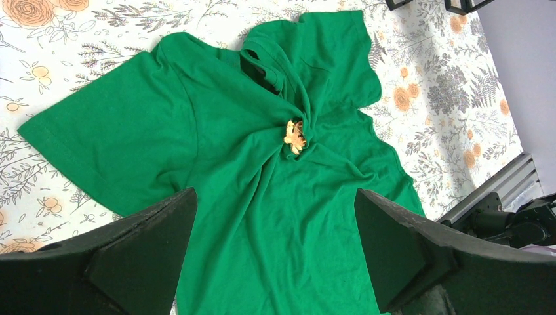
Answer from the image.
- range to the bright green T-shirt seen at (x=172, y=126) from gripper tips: 21.9 cm
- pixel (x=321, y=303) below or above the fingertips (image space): below
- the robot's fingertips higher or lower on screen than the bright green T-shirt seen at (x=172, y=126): lower
